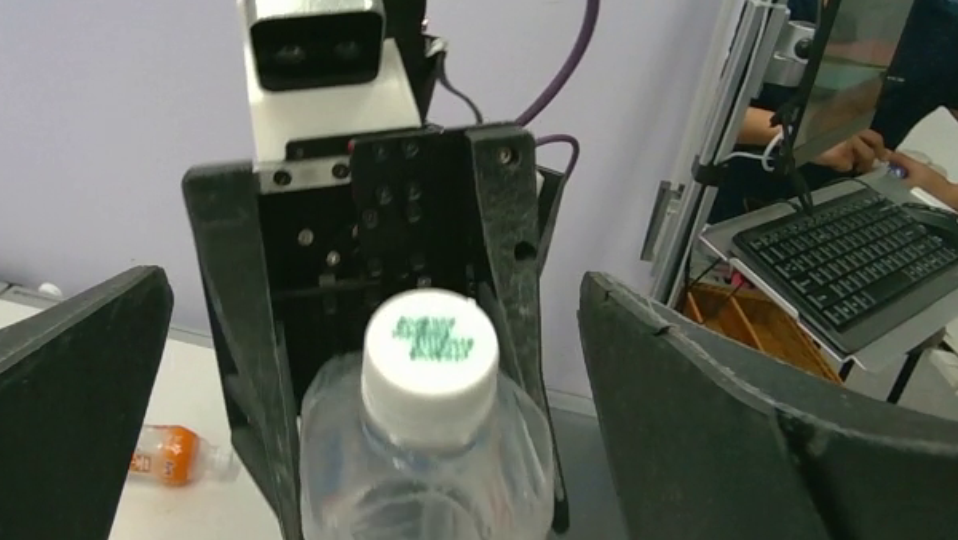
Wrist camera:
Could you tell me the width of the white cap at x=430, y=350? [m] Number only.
0.028
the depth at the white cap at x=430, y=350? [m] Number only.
0.147
